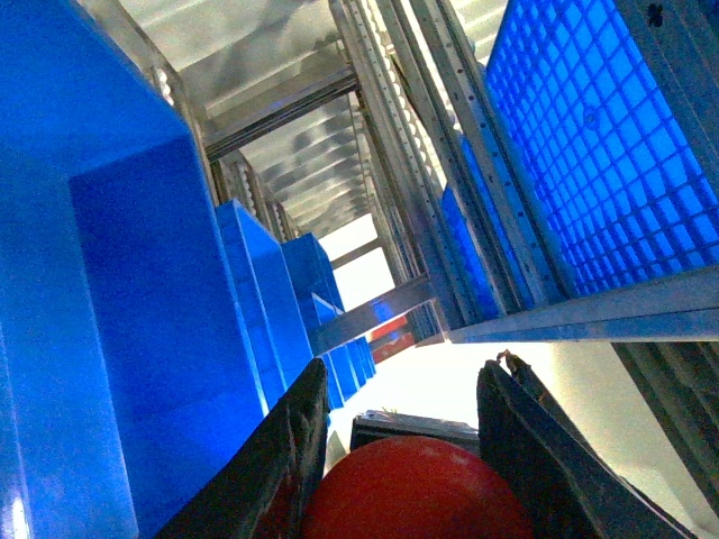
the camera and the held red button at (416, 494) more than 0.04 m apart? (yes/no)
Yes
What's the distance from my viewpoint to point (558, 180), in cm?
Around 47.1 cm
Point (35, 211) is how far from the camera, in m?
Around 0.501 m
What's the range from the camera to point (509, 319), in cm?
Around 58.2 cm
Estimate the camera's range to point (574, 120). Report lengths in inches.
Around 15.6 in
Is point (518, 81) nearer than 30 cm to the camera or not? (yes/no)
No
